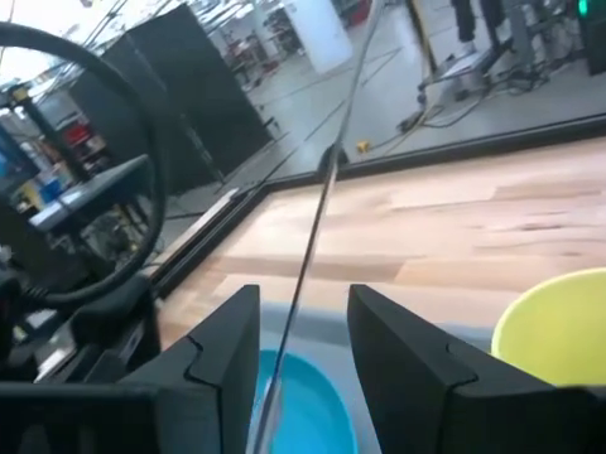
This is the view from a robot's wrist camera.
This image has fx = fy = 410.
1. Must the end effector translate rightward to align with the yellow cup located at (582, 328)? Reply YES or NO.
YES.
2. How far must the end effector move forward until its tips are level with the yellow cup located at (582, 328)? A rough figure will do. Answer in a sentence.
The remaining forward travel before the fingers are even with the yellow cup located at (582, 328) is 6 cm.
